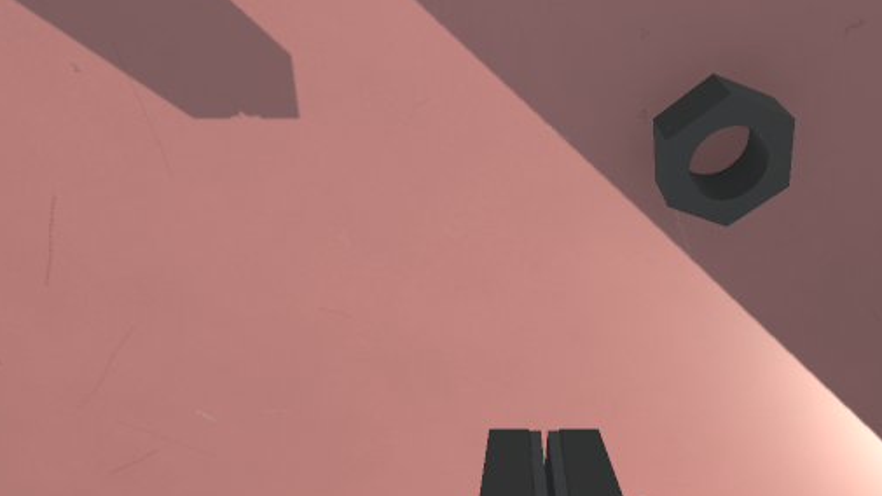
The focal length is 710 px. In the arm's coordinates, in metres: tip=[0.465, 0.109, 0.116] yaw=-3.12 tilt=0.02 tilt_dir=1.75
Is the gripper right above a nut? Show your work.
Nut: at (739, 177)
Going straight down, the gripper lands at: (526, 304)
Offset right in the image ~ 0.035 m
Offset up in the image ~ 0.029 m
Image right, in the arm's axes = (cos(yaw), sin(yaw)) = (cos(-3.12), sin(-3.12)) = (-1.000, -0.022)
Image up, in the arm's axes = (-sin(yaw), cos(yaw)) = (0.022, -1.000)
Move = offset right * image right + offset up * image up = 0.035 * (-1.000, -0.022) + 0.029 * (0.022, -1.000) = (-0.034, -0.030) m
Goal = tip + move = (0.465, 0.109) + (-0.034, -0.030) = (0.431, 0.079) m
Length of the move = sqrt((-0.034)**2 + (-0.030)**2) = 0.045 m
Lined up (within 0.02 m)? 0.045 >= 0.02, so no
